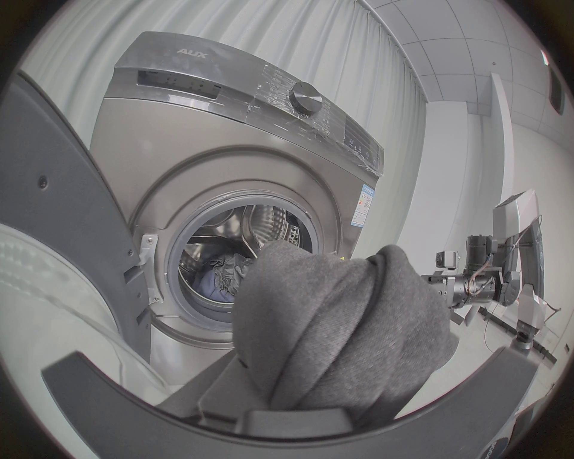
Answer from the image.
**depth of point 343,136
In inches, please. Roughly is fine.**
Roughly 11 inches

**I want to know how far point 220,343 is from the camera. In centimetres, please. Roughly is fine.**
Roughly 31 centimetres

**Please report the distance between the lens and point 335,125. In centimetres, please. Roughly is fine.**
Roughly 26 centimetres

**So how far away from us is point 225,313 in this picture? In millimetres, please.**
Roughly 343 millimetres

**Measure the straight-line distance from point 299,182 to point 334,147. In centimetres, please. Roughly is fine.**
Roughly 10 centimetres

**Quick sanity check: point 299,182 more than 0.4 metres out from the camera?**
Nope

